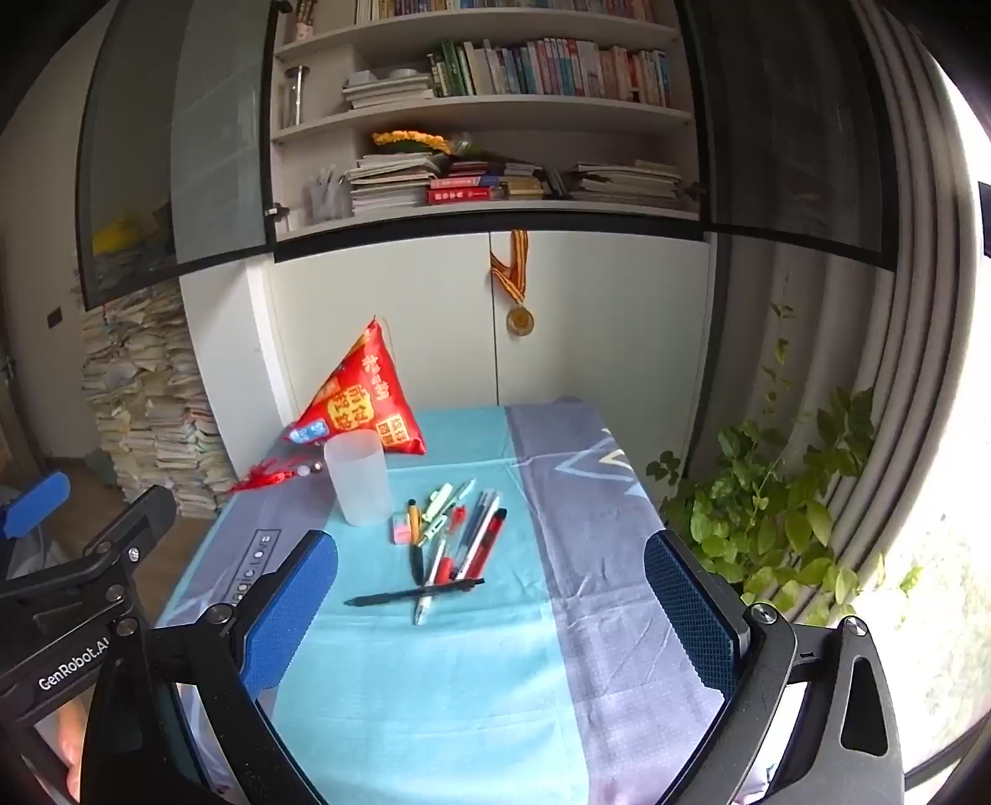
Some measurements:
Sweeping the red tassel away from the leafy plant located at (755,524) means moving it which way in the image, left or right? left
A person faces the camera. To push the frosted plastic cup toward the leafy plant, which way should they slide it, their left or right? left
